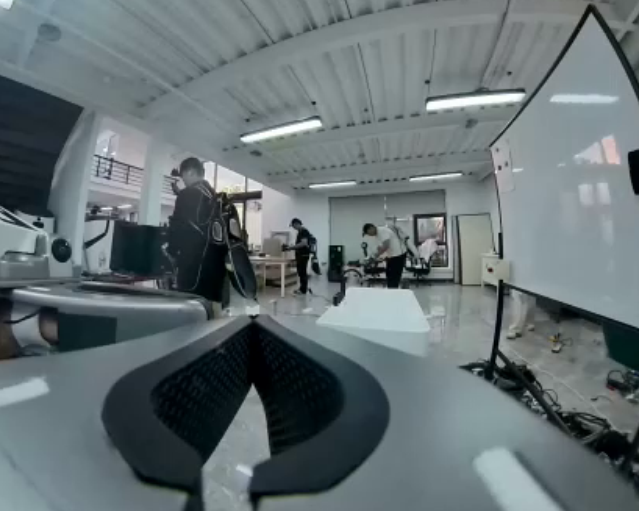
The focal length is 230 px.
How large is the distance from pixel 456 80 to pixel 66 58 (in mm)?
4246

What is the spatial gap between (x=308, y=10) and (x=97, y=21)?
178.5 centimetres

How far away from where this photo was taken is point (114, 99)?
1.692 m

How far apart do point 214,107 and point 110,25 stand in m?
1.601

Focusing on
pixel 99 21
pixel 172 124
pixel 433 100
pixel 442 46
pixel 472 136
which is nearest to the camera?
pixel 99 21

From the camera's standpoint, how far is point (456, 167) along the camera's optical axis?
471.2 centimetres

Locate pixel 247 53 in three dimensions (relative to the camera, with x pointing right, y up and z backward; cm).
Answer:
(-57.7, 185.3, -163.4)

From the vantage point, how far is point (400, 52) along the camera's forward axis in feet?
5.791

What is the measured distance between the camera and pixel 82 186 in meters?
1.725

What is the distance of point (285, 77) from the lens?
6.794 ft

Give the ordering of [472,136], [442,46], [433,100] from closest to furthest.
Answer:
[442,46]
[433,100]
[472,136]

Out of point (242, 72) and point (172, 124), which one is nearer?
point (242, 72)

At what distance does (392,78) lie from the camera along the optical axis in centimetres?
217.4

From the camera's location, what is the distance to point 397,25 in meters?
1.272

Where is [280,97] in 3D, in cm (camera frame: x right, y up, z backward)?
(-39.5, 187.9, -242.6)

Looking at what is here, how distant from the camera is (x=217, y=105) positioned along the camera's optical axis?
2.419 m

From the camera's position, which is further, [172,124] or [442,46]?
[172,124]

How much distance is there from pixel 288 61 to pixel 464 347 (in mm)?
3280

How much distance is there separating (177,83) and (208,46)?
2.352ft

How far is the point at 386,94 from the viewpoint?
246.9 centimetres

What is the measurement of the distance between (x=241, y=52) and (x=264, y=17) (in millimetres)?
453

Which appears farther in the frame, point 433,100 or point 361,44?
point 433,100

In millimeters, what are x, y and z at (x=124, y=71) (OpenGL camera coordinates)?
(-1941, 1875, -1429)
